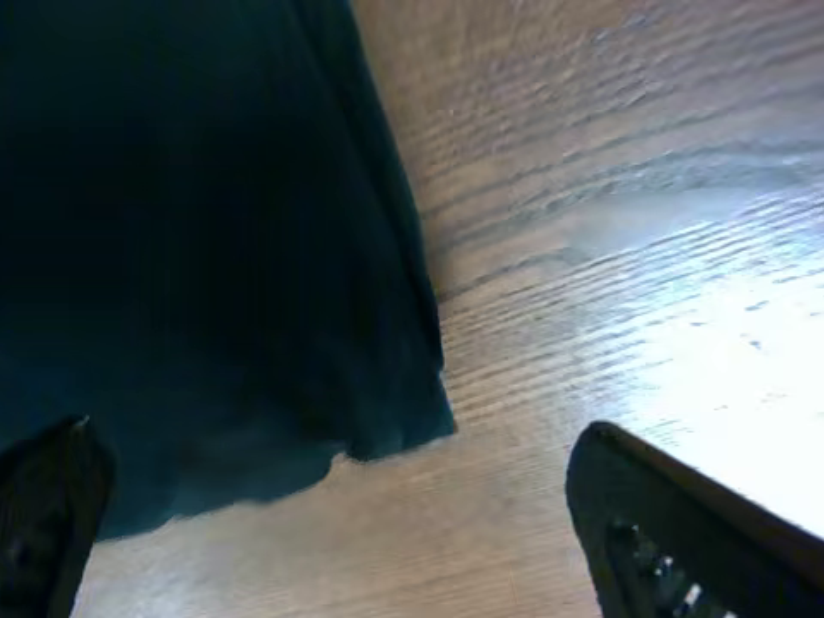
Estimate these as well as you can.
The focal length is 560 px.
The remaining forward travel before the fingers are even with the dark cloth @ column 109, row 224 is 5.2 centimetres.
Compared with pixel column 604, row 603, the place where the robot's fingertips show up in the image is higher.
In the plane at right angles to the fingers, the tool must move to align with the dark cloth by 5.3 centimetres to the left and 3.5 centimetres up.
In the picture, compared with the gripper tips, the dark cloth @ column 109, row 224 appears higher.
